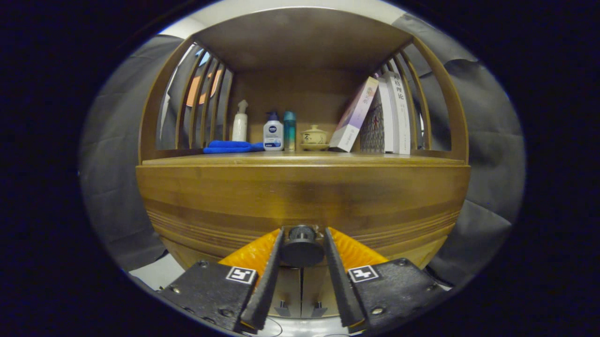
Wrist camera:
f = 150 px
(1) Point x=430, y=172 or point x=369, y=67: which one is farther away from the camera?
Solution: point x=369, y=67
(2) Find the distance between the countertop seen at x=300, y=159 and the camera. Report lengths in cm.
Solution: 13.4 centimetres
(3) So how far away from us is point x=215, y=136 in this picture? Report lengths in cm.
Solution: 39.8 centimetres
(4) Please estimate how far point x=406, y=118 lies from the countertop seen at x=300, y=159. Report lengths in cm.
Solution: 33.0 centimetres
(5) Looking at this photo, what's the depth of point x=406, y=118? Report lengths in cm.
Solution: 28.7 centimetres
(6) Please report the distance between the lens and point x=240, y=179. Report lengths in cm.
Solution: 12.7 centimetres
(7) How far is point x=373, y=169 from me, looking through this camera? Report lengths in cm.
Solution: 12.9 centimetres
